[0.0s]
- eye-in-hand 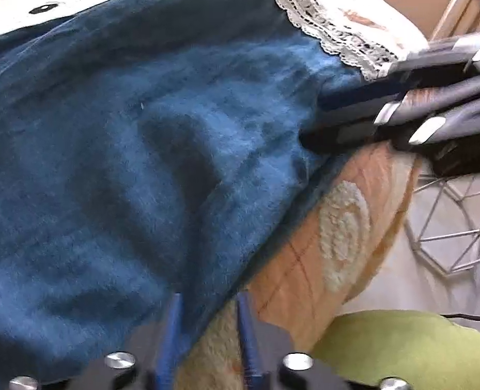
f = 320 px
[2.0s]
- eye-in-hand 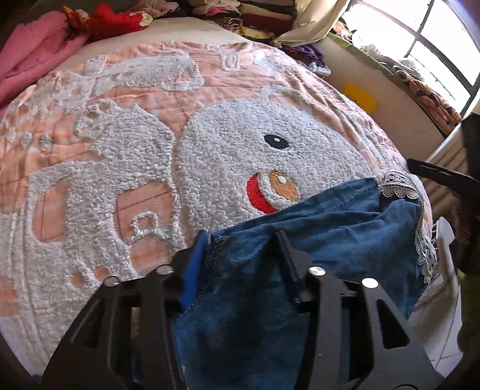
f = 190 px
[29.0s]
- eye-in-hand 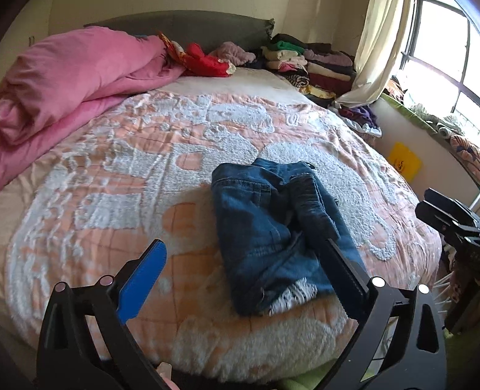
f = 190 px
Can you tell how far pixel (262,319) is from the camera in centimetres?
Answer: 17.5 centimetres
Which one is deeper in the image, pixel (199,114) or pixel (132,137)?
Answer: pixel (199,114)
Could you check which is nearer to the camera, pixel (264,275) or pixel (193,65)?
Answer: pixel (264,275)
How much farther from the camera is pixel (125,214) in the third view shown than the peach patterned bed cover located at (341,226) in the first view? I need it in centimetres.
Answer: 3.8 centimetres
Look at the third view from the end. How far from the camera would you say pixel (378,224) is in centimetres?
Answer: 21.9 centimetres
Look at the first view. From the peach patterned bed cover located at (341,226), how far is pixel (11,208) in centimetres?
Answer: 17.7 centimetres
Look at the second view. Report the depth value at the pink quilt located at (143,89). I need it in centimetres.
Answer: 19.6 centimetres
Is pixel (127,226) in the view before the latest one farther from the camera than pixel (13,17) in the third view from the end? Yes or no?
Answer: no
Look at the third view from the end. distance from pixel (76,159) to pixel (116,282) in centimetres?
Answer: 6.2 centimetres
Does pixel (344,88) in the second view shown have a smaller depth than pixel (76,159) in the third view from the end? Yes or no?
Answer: no
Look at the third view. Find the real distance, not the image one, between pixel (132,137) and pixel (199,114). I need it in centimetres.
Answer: 21.8 centimetres
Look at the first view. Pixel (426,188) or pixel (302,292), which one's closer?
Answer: pixel (302,292)
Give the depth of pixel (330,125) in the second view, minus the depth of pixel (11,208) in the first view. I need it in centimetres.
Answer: 15.1 centimetres
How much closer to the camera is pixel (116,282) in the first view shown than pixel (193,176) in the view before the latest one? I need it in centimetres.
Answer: 3.3 centimetres
